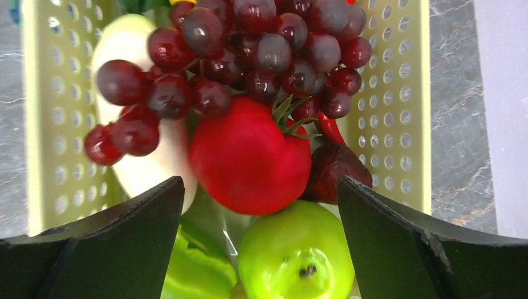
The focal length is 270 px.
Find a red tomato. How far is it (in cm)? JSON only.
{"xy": [249, 159], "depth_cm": 14.2}
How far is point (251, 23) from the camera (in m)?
0.13
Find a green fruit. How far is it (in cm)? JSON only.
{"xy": [296, 252], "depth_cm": 15.7}
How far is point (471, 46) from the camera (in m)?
0.27
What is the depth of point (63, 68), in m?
0.14
